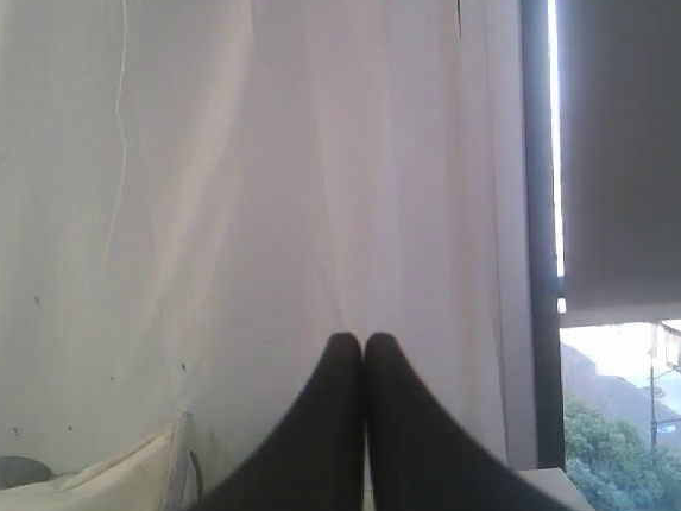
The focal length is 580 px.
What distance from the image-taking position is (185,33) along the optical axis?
63.9 centimetres

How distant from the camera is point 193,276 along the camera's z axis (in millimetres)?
707

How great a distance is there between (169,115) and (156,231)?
135 mm

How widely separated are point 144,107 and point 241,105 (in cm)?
10.9

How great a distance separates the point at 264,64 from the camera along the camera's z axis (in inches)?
25.47

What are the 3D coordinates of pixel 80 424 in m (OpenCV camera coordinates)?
(-0.326, 0.212, 0.752)

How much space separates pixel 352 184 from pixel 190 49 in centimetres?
23.3

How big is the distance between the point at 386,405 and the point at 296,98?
60.3 centimetres

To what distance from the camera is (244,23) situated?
636 mm

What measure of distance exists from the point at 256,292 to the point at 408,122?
0.271m

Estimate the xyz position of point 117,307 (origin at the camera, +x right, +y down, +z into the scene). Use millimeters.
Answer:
(-270, 62, 717)

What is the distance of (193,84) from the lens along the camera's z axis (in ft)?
2.141

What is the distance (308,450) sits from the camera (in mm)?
78

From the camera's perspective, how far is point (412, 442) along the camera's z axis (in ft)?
0.259

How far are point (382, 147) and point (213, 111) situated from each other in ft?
0.642

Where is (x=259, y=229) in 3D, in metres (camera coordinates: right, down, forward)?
(-0.096, -0.030, 0.694)

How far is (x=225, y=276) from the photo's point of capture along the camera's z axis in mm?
707

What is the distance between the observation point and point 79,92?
25.72 inches
